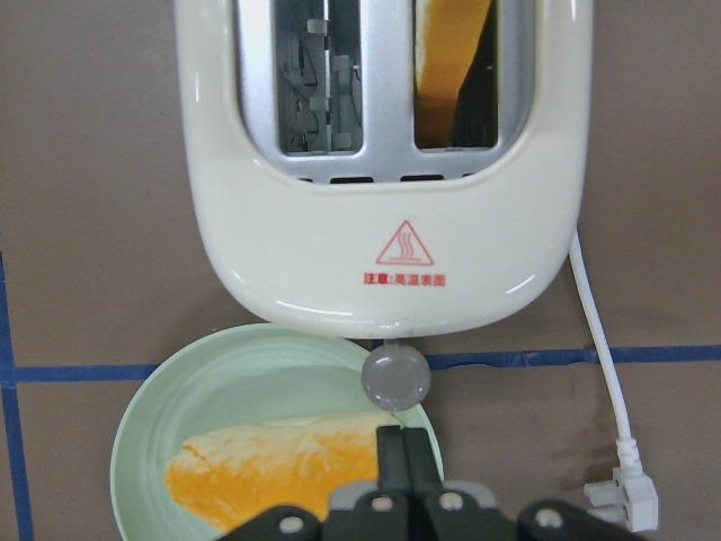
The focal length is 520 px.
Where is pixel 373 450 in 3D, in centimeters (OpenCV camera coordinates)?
(0.4, 10.4, 29.5)

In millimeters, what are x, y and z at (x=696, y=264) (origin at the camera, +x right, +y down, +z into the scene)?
(203, -2, 319)

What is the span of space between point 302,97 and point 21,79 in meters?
0.221

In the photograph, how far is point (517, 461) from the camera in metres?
0.333

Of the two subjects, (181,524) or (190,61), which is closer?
(190,61)

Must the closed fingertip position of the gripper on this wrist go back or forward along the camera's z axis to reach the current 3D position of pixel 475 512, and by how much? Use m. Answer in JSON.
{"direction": "back", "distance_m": 0.050}

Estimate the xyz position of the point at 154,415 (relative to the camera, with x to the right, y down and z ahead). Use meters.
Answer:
(-0.130, 0.091, 0.318)

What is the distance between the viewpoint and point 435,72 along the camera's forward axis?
147mm

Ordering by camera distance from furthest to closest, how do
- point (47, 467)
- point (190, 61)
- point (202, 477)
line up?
point (47, 467) → point (202, 477) → point (190, 61)

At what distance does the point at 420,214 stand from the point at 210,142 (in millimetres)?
68

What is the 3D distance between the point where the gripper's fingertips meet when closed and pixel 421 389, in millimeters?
31

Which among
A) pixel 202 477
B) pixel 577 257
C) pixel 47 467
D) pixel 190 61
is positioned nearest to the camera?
pixel 190 61

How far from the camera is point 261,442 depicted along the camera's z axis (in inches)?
11.61

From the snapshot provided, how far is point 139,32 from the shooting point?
310 mm

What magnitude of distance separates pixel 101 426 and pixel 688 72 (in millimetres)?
424

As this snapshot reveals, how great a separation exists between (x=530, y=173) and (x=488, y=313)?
0.046 m

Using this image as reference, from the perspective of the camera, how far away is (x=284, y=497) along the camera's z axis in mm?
284

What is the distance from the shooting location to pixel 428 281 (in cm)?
16.2

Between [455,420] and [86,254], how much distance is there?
254 mm

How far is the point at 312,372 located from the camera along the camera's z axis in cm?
32.2

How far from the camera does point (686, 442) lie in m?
0.330

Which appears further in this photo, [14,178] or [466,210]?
[14,178]

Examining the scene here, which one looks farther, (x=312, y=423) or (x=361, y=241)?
(x=312, y=423)

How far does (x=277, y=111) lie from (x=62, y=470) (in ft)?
0.996

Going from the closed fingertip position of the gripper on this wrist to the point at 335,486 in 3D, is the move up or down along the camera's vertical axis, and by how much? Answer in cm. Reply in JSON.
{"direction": "down", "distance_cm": 6.1}

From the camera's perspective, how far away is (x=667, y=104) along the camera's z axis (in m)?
0.310

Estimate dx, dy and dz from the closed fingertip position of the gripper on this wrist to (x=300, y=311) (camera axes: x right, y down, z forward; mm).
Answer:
(-32, -46, 7)
